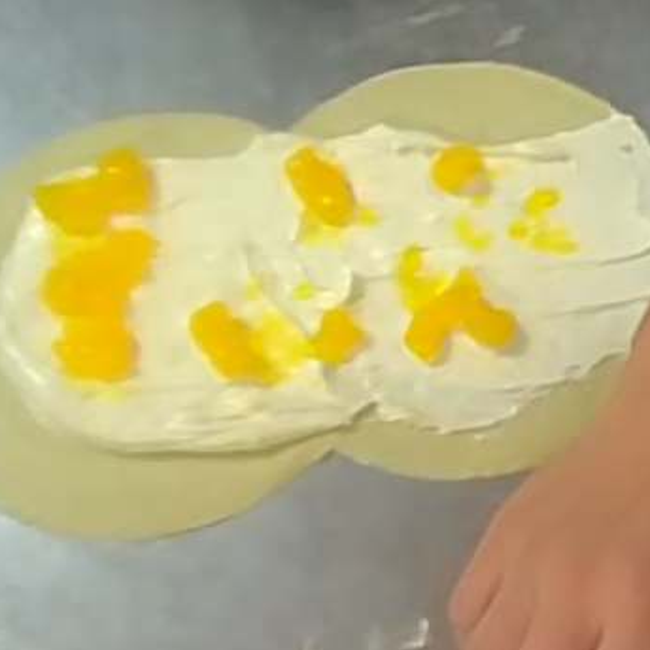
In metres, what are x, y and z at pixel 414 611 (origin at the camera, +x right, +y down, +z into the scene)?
(0.031, 0.100, 0.431)

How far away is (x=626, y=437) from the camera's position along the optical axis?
370 mm

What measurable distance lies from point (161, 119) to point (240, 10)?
2.56 inches

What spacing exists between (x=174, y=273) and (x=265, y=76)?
0.102 m

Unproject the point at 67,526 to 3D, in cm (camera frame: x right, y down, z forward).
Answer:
(-9.2, 7.2, 44.9)

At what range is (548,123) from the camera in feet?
1.680

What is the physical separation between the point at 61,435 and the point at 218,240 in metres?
0.096

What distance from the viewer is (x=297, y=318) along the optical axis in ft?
1.551

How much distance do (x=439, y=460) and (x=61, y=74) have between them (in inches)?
9.18

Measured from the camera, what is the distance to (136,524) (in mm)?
448

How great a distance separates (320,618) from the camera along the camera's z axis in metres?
0.431

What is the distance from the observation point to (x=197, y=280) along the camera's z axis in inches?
18.89

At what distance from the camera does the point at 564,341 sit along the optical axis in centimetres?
46.9

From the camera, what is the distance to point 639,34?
532 millimetres

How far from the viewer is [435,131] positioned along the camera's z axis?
0.512 meters

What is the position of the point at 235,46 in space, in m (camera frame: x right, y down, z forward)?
(-0.038, -0.119, 0.538)

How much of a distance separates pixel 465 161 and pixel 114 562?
208 mm

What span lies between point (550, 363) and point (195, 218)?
0.150 m
